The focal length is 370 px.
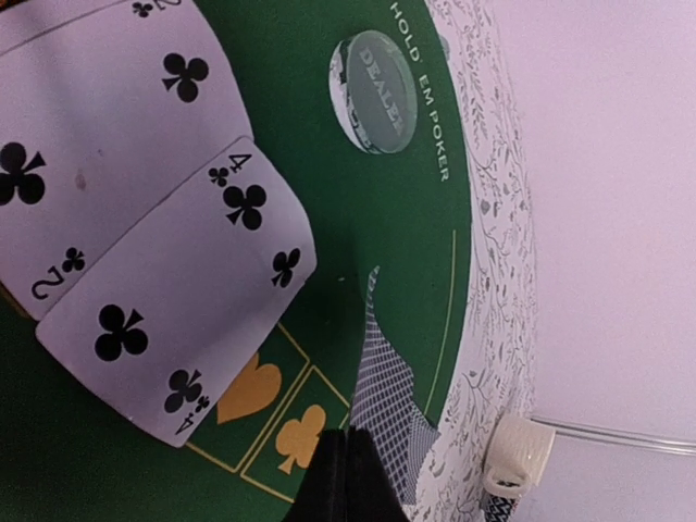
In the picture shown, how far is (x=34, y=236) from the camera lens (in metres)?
0.06

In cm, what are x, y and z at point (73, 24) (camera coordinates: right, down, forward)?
(-6.8, -5.8, 6.3)

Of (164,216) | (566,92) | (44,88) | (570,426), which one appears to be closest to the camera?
(44,88)

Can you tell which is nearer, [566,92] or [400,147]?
[400,147]

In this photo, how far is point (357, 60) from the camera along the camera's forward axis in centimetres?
14.4

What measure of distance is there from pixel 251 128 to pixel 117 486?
12.0 cm

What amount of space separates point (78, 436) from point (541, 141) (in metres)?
0.53

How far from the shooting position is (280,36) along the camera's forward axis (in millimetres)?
119

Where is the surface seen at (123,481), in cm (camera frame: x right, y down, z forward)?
(-6.6, 6.7, 8.3)

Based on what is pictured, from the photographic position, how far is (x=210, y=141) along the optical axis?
0.10 meters

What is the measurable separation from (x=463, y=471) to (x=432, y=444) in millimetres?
173

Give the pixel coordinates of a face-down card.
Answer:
(400, 397)

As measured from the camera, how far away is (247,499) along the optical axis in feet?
0.40

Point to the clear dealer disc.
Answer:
(375, 92)

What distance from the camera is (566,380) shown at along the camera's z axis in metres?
0.69

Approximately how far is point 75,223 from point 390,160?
0.15 m

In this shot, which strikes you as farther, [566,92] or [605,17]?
[566,92]

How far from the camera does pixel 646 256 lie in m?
0.43

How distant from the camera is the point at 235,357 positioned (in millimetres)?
115
